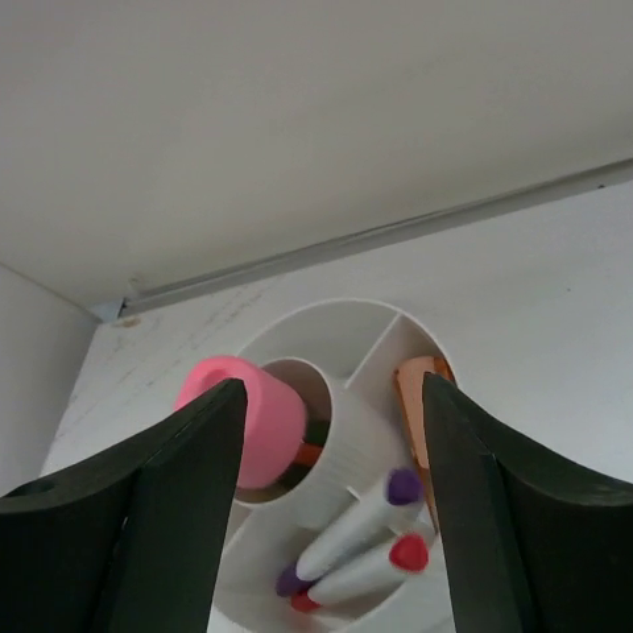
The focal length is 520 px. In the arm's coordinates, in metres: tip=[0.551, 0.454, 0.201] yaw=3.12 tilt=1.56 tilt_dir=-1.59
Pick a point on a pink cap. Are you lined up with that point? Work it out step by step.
Pink cap: pixel (274, 425)
Spot straight below the gripper: (505, 534)
Offset right in the image ≈ -0.040 m
Offset up in the image ≈ 0.010 m
Image right, in the arm's axes = (cos(yaw), sin(yaw)) = (cos(3.12), sin(3.12)) = (-1.000, 0.022)
Image up, in the arm's axes = (-sin(yaw), cos(yaw)) = (-0.022, -1.000)
Move = offset right · image right + offset up · image up = -0.040 · (-1.000, 0.022) + 0.010 · (-0.022, -1.000) = (0.040, -0.011) m
Goal = tip + move = (0.551, 0.454) + (0.040, -0.011) = (0.591, 0.443) m
Length of the move = √(0.040² + (-0.011)²) = 0.041 m
Lined up (within 0.02 m)? 0.041 ≥ 0.02, so no
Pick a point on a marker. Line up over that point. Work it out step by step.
Marker: pixel (397, 491)
Spot straight below the gripper: (505, 534)
Offset right in the image ≈ -0.008 m
Offset up in the image ≈ -0.011 m (as if seen from straight overhead; perspective puts the point's pixel above the landing spot)
Image right, in the arm's axes = (cos(yaw), sin(yaw)) = (cos(3.12), sin(3.12)) = (-1.000, 0.022)
Image up, in the arm's axes = (-sin(yaw), cos(yaw)) = (-0.022, -1.000)
Move = offset right · image right + offset up · image up = -0.008 · (-1.000, 0.022) + (-0.011) · (-0.022, -1.000) = (0.008, 0.011) m
Goal = tip + move = (0.551, 0.454) + (0.008, 0.011) = (0.559, 0.465) m
Length of the move = √(0.008² + 0.011²) = 0.014 m
Lined up already (within 0.02 m)? 0.014 < 0.02, so yes
